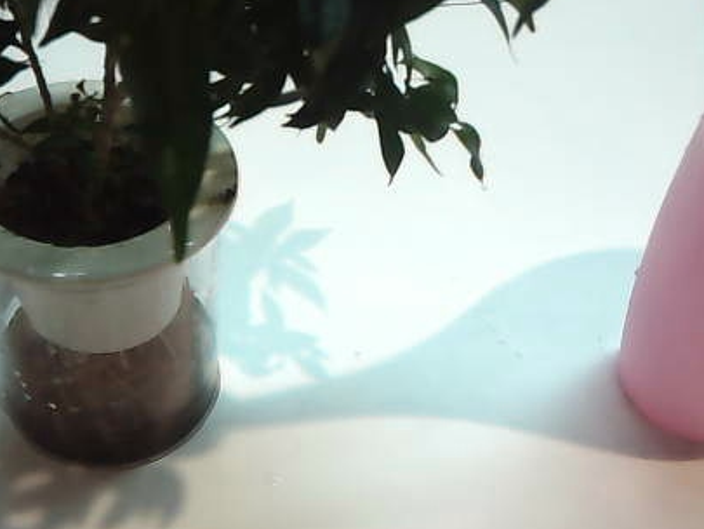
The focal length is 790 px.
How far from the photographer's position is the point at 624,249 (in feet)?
1.672

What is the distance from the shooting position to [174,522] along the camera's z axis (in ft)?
1.126

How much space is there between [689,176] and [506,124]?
0.262 meters

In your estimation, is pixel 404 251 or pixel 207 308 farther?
pixel 404 251

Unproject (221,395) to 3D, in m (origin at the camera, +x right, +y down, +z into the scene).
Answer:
(-0.066, 0.066, 0.392)

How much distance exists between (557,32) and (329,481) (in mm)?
465

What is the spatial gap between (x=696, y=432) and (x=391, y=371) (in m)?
0.152

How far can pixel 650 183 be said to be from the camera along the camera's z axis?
55.8 cm

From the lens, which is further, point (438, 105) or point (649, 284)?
point (649, 284)

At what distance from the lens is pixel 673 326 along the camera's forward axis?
364 mm

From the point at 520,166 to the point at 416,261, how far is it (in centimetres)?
12.6

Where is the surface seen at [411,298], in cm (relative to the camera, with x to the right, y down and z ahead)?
(3.4, 2.0, 45.6)

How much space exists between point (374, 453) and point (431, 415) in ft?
0.128

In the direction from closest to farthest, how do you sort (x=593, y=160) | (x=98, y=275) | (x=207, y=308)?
(x=98, y=275) → (x=207, y=308) → (x=593, y=160)

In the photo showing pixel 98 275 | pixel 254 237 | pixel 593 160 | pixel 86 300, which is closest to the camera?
pixel 98 275

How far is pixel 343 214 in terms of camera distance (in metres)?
0.496

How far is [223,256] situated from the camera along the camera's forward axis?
0.456m

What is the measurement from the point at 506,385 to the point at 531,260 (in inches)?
3.86

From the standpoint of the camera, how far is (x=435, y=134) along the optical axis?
0.262 m

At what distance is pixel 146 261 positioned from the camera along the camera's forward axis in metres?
0.262

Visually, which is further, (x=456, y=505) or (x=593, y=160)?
(x=593, y=160)

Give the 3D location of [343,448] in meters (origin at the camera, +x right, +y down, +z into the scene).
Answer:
(-0.004, 0.090, 0.382)

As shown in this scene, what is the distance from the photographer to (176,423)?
0.361m
